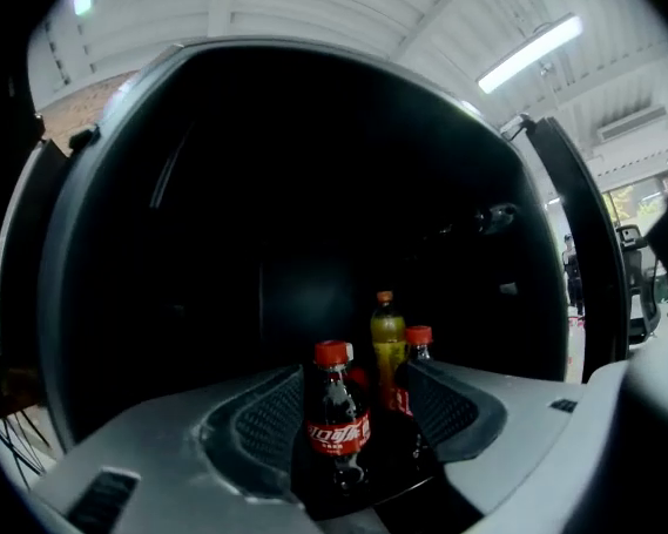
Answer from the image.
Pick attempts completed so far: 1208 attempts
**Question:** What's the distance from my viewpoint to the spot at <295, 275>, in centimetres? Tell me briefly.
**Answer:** Approximately 34.3 cm.

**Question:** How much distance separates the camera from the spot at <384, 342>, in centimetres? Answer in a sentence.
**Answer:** That's 27.2 cm.

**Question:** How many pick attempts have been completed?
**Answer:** 1208 pick attempts have been completed so far.

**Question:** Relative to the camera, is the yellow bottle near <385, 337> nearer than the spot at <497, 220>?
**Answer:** Nope

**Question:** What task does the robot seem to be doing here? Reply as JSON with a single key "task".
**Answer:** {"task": "reaching into a dark compartment to pick up or place a bottled drink"}

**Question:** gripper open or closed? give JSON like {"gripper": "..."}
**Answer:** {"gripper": "open"}

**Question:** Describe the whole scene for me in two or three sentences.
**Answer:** A wide-angle view looks between two dark, textured gripper fingers into a black-walled compartment. Inside are dark soda bottles with red caps and labels, plus a bottle of yellow liquid with an orange cap behind them. Around the compartment you can see a white ceiling with a bright strip light and part of a bright room on the right.

